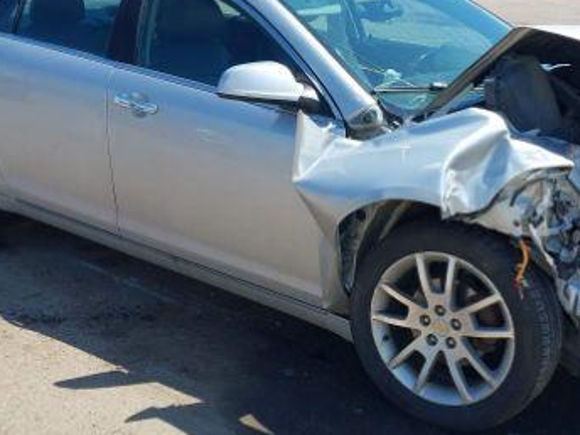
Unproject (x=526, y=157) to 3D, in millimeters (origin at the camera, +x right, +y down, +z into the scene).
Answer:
(829, -209, 3247)

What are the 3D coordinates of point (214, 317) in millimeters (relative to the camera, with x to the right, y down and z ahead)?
(-363, 488, 4632)

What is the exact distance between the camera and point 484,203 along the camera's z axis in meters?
3.22

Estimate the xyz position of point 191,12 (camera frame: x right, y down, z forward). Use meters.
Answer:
(-0.45, -0.94, 4.32)

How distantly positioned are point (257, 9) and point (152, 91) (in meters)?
0.62

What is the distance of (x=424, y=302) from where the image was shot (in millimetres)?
3565

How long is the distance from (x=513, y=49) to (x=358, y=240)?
96 centimetres

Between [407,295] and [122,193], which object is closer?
[407,295]

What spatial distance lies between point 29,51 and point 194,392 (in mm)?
2089

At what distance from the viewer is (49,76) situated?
4.74 m

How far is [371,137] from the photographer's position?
367 cm

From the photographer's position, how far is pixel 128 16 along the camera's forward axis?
4520 mm

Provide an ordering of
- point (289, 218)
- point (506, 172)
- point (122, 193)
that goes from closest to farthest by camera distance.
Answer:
1. point (506, 172)
2. point (289, 218)
3. point (122, 193)

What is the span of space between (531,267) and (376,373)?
787 mm

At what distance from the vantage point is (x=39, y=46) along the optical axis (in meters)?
4.91

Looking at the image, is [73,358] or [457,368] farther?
[73,358]

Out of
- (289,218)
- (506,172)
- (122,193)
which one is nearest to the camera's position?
(506,172)

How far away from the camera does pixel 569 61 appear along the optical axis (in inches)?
148

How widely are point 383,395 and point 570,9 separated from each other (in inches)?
837

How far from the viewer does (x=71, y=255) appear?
5441 millimetres

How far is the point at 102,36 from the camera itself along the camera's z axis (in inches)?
182

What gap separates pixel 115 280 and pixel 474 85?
2.29m
